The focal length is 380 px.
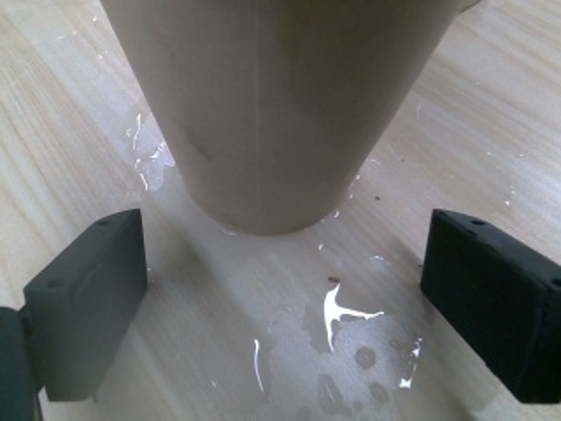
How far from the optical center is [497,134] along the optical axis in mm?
137

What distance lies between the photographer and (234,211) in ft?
0.329

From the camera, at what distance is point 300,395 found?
92 millimetres

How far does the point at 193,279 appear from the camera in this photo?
0.104 metres

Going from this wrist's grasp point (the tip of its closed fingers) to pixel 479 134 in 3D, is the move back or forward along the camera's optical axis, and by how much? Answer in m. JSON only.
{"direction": "forward", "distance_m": 0.023}

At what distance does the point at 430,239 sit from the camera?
9.0cm

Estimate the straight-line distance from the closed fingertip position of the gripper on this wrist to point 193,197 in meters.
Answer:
0.028

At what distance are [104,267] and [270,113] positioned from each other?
0.040 metres

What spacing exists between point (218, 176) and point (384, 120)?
3.6 centimetres

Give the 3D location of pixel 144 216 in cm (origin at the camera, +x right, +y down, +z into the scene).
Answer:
(-4.1, 0.2, 11.2)

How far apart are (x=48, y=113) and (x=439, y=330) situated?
0.471 ft

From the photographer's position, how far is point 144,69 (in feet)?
0.200

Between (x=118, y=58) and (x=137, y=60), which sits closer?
(x=137, y=60)

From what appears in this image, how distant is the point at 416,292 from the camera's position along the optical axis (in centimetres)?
10.7

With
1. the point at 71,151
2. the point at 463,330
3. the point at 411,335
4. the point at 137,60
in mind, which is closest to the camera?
the point at 137,60

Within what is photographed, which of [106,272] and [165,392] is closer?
[106,272]

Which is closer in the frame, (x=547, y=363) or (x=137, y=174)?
(x=547, y=363)

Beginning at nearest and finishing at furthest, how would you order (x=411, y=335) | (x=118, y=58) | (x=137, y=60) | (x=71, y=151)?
(x=137, y=60) → (x=411, y=335) → (x=71, y=151) → (x=118, y=58)

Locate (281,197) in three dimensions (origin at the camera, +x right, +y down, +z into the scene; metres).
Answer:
(0.000, -0.003, 0.089)

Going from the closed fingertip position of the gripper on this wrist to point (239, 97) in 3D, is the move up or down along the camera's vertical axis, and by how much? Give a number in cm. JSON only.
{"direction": "up", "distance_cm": 2.3}

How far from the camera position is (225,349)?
0.095 meters

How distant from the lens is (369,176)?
0.409 ft

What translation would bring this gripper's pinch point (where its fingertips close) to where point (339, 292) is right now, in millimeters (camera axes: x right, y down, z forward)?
(16, 16, -8)

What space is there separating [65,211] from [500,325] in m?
0.114

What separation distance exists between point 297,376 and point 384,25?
7.9 centimetres

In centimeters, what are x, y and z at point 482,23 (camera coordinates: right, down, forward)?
(8.5, -7.9, 16.7)

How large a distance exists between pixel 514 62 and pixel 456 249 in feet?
0.372
